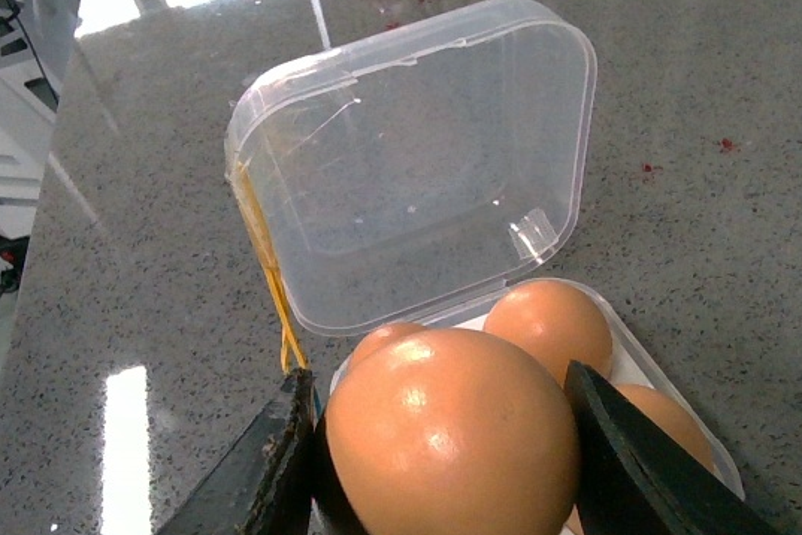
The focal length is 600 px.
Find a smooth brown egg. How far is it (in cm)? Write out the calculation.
Position in the image: (447, 440)
Endpoints: (318, 465), (578, 465)
Size in pixels = 578 - 318 = 260 px
Actual size ~ 3.7 cm
Depth = focal length * actual size / size in pixels = 600 * 3.7 / 260 = 8.5 cm
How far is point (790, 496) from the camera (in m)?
0.184
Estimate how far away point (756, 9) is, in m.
0.402
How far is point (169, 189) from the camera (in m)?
0.374
